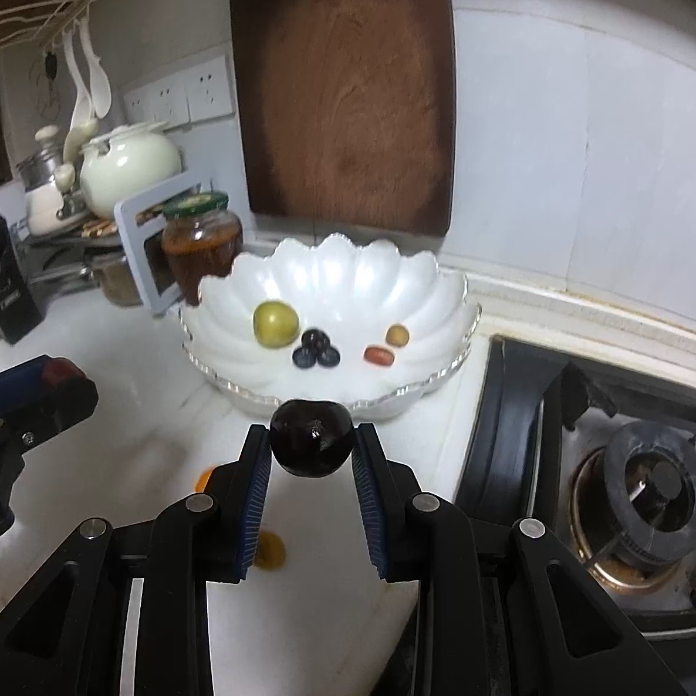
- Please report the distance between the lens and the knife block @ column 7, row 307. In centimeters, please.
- ~44.2 centimeters
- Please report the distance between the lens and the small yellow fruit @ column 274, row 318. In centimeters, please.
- ~35.5 centimeters
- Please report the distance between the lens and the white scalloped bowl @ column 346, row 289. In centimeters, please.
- ~44.5 centimeters
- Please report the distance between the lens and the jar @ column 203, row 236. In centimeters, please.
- ~39.3 centimeters
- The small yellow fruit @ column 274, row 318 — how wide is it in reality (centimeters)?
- ~4.6 centimeters
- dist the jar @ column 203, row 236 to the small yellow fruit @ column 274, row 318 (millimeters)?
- ~137 millimeters
